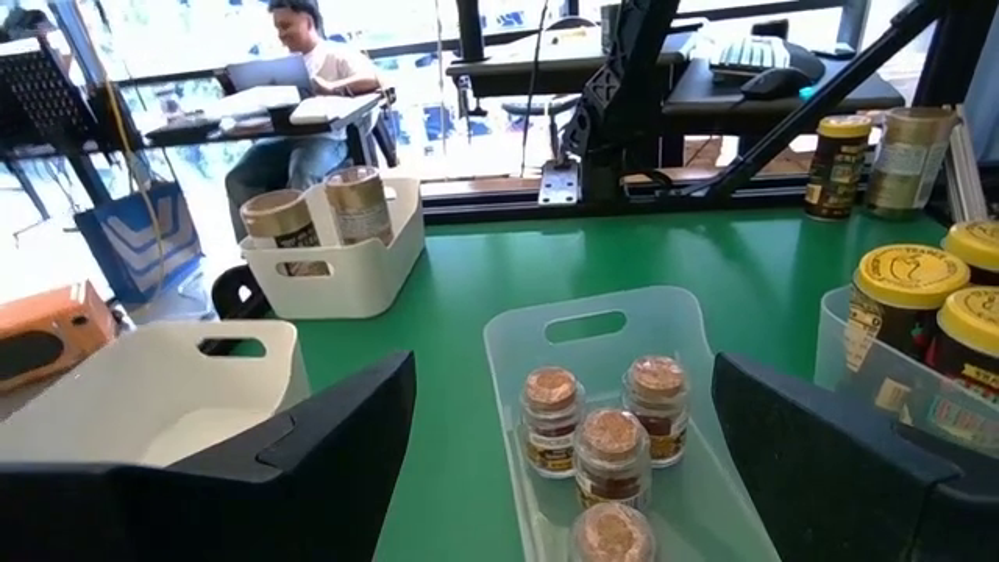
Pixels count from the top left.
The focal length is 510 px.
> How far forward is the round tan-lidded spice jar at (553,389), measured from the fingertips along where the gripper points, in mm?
153
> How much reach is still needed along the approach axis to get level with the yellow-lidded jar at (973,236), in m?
0.188
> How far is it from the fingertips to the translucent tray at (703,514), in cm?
23.1
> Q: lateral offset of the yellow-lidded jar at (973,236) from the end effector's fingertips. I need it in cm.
26.2 right
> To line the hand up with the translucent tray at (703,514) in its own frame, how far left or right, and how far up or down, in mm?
102 right and 164 down
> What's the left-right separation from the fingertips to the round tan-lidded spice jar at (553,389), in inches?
0.7 right
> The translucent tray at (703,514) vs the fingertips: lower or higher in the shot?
lower
